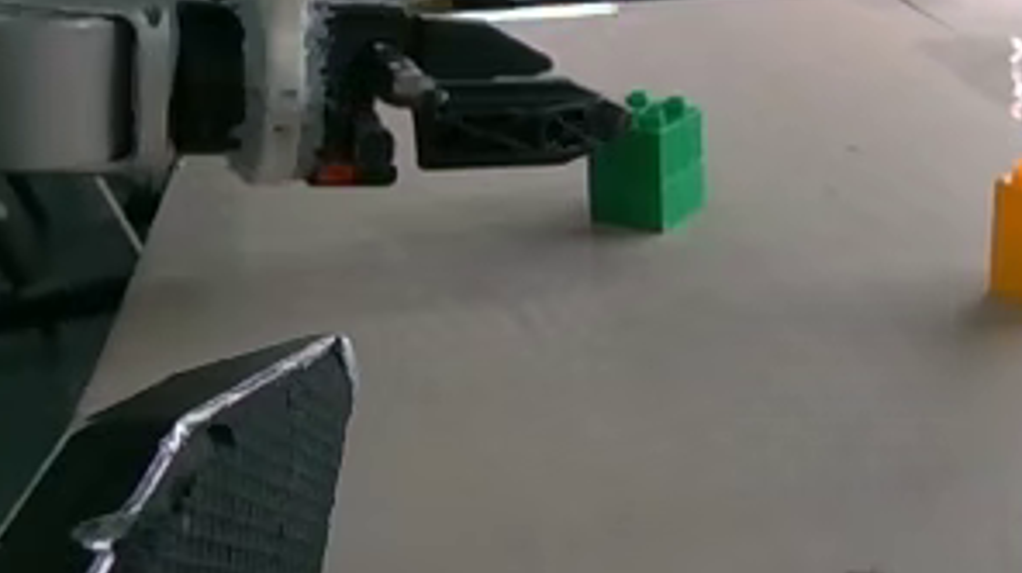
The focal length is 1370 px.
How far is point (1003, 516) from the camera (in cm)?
31.1
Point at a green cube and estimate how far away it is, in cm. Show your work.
Pixel: (647, 177)
Endpoints: (645, 98), (645, 229)
Size in pixels = 229 - 98 = 131 px
Physical size ~ 4.5 cm
Depth = focal length * physical size / size in pixels = 1370 * 4.5 / 131 = 47.1 cm
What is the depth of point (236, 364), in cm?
9.2
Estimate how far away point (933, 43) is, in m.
0.716
